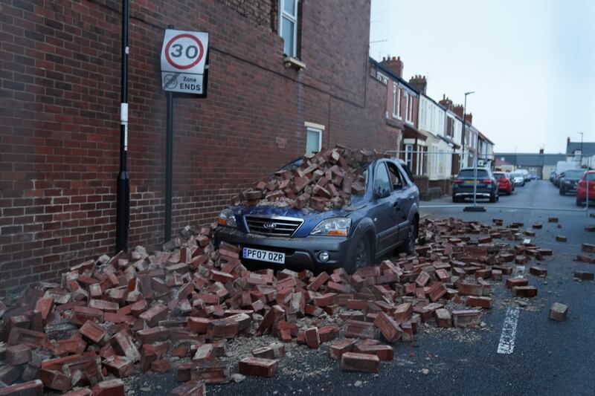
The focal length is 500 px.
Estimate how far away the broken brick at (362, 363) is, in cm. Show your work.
Edges: (340, 360), (380, 364)
True size ≈ 29.7 cm
Size in the image = sqrt((380 - 340)^2 + (364 - 360)^2) = 40 px
Depth = focal length * true size / size in the image = 500 * 29.7 / 40 = 371.2 cm
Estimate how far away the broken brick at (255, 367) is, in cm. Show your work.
Edges: (238, 365), (276, 369)
True size ≈ 28.3 cm
Size in the image = sqrt((276 - 238)^2 + (369 - 365)^2) = 38 px
Depth = focal length * true size / size in the image = 500 * 28.3 / 38 = 372.4 cm
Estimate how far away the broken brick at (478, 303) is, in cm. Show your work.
Edges: (465, 300), (492, 303)
True size ≈ 29.2 cm
Size in the image = sqrt((492 - 465)^2 + (303 - 300)^2) = 27 px
Depth = focal length * true size / size in the image = 500 * 29.2 / 27 = 540.7 cm
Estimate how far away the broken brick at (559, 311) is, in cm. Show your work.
Edges: (560, 302), (555, 321)
True size ≈ 19.1 cm
Size in the image = sqrt((560 - 555)^2 + (321 - 302)^2) = 20 px
Depth = focal length * true size / size in the image = 500 * 19.1 / 20 = 477.5 cm
